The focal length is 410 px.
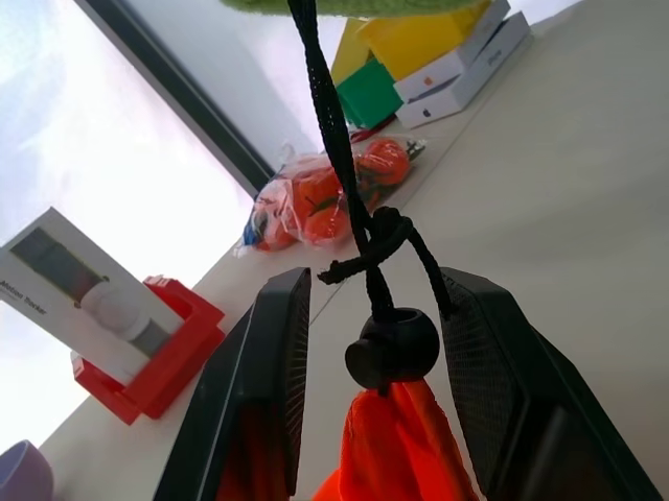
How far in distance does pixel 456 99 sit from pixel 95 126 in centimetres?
72.7

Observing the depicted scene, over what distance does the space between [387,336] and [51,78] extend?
961mm

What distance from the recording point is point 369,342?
0.306 feet

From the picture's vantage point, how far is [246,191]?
3.255ft

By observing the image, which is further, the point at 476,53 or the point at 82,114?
the point at 82,114

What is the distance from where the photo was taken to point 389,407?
0.349 ft

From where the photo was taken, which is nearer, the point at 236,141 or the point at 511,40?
the point at 511,40

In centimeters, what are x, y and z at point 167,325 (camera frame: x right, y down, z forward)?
(-16.2, 7.2, 40.0)

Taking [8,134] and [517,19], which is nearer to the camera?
[517,19]

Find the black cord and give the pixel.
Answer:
[331, 135]

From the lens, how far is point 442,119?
472mm

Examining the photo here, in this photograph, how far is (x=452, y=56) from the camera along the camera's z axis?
45.7 centimetres

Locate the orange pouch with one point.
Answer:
[402, 448]

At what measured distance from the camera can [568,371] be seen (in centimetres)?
6.5

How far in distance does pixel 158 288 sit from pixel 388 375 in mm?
374

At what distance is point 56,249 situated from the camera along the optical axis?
35.1 centimetres

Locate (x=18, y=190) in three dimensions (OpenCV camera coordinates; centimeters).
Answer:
(-58.6, -11.5, 75.5)

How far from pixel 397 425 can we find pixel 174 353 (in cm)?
33.2

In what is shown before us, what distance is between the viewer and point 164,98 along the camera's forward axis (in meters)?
0.88
